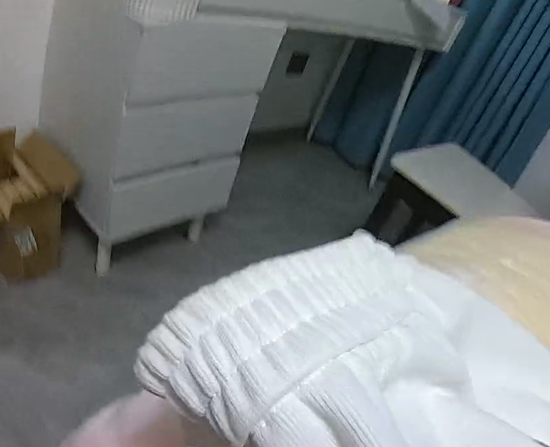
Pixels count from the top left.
estimated depth of the point at column 407, row 9: 4 feet.
closer to camera (the point at column 95, row 352 vs the point at column 296, row 139): The point at column 95, row 352.
estimated depth of the point at column 484, row 76: 5 feet.
closest between the point at column 103, row 321 and the point at column 208, row 206: The point at column 103, row 321.
